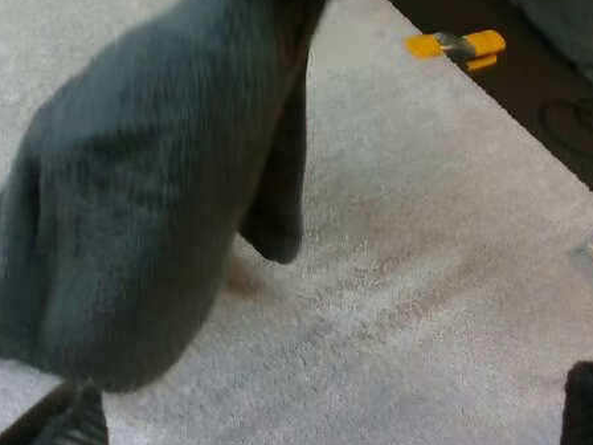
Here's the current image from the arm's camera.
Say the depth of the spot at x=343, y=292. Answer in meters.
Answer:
0.550 m.
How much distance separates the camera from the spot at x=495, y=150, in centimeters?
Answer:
70.5 cm.
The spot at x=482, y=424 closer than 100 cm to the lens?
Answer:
Yes.
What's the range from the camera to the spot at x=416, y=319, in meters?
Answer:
0.553 m.
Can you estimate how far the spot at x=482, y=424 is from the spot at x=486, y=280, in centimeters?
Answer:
12.2 cm.
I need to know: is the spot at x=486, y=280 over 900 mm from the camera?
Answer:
No.
